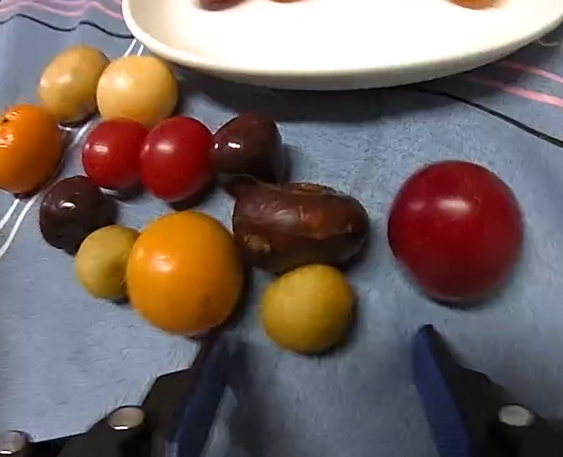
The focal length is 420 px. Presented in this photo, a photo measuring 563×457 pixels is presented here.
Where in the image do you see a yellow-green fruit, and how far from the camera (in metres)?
(306, 308), 0.113 metres

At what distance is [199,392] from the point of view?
0.091 m

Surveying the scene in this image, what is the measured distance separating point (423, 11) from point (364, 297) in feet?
0.476

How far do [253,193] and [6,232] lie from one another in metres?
0.146

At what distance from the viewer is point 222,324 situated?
5.30 inches

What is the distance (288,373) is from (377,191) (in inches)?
2.71

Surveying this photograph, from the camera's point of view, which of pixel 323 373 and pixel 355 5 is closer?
pixel 323 373

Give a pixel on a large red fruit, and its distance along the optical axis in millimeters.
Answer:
(455, 231), 100 millimeters

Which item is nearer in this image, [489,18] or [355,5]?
[489,18]

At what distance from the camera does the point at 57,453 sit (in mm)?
70

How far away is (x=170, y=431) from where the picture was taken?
7.5 cm

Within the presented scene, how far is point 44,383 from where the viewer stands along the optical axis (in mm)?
138

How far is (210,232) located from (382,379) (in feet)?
0.216

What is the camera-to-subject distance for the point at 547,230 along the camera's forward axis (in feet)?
0.396

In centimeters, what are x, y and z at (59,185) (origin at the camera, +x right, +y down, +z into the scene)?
(-9.3, -1.8, 15.8)

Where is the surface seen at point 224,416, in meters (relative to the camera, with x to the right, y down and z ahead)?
(-0.018, 0.058, 0.120)

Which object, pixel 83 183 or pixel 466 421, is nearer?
pixel 466 421

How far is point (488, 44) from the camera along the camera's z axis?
124 mm

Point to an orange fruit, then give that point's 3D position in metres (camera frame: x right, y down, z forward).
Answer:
[185, 272], at (-0.027, 0.012, 0.115)

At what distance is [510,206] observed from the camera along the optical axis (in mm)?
101

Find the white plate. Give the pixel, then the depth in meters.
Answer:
(548, 9), 0.140 meters
